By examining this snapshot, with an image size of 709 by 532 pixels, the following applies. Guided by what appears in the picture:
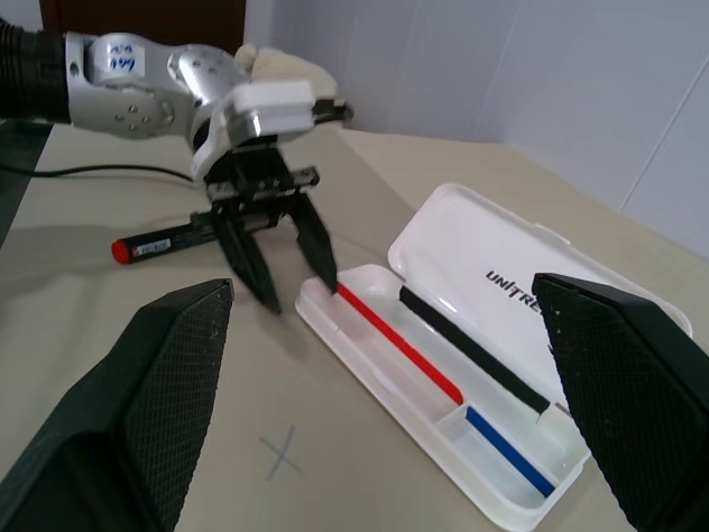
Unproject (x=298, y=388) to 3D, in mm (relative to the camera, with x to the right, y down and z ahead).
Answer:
(-36, 79, 283)

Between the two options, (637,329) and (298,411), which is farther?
(298,411)

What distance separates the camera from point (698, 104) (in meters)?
0.61

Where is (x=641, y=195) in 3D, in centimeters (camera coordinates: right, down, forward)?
(45.1, -11.0, 69.6)

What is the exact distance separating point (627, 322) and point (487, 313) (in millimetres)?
238

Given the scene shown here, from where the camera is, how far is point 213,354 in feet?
0.30

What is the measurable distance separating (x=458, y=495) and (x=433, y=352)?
0.337 feet

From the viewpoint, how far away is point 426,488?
0.794ft

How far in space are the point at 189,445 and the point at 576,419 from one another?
0.07 m

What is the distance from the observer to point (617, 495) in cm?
7.5

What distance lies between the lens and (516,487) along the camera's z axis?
0.809ft

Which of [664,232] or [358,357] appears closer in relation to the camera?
[358,357]

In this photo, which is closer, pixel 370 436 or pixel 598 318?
pixel 598 318

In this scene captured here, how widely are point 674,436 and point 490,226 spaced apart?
0.27 m

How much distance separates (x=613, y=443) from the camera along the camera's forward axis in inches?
2.93

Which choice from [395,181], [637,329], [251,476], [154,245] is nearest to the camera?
[637,329]

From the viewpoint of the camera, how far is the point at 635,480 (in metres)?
0.07

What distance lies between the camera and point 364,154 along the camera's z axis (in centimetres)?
69.5

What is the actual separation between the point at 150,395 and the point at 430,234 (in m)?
0.28

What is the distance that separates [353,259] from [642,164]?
0.55 metres

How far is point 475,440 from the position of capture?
26.6 centimetres

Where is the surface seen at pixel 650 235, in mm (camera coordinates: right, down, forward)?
(450, -47, 674)

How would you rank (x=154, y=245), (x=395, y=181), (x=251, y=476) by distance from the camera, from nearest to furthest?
(x=251, y=476), (x=154, y=245), (x=395, y=181)
